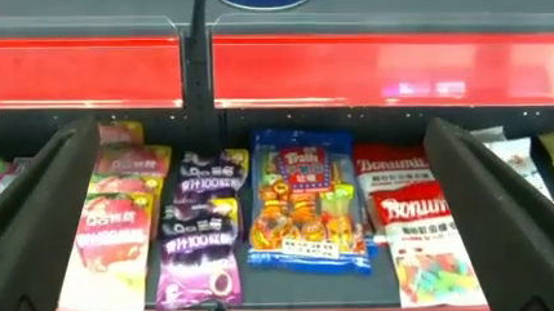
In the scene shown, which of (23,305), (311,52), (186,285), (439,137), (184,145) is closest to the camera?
(23,305)

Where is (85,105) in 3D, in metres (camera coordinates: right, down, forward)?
(-0.112, -0.029, 0.235)

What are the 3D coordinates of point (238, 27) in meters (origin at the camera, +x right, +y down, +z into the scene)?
(-0.022, -0.070, 0.230)

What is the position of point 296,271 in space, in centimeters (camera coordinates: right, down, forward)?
(2.3, 15.6, 57.3)

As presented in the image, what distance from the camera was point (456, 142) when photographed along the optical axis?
12.1 centimetres

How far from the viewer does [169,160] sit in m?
0.67

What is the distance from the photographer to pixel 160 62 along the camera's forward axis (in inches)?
9.02

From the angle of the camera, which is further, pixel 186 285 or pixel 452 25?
pixel 186 285

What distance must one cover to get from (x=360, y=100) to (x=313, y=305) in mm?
380

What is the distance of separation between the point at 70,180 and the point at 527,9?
0.26 meters

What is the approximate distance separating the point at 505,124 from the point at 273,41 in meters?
0.65

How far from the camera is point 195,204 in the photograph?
619mm

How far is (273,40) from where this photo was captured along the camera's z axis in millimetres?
230

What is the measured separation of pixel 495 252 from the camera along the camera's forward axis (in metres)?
0.10

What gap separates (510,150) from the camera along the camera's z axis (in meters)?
0.69

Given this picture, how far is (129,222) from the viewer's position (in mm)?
564

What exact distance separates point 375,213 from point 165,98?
0.45 metres

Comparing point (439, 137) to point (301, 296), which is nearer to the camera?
point (439, 137)

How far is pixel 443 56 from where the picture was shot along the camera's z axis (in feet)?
0.80

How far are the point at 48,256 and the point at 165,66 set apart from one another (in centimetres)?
16.2

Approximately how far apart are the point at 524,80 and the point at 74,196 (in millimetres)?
247

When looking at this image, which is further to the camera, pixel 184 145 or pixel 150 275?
pixel 184 145

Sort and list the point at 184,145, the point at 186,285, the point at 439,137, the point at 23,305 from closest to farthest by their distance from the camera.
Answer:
the point at 23,305, the point at 439,137, the point at 186,285, the point at 184,145
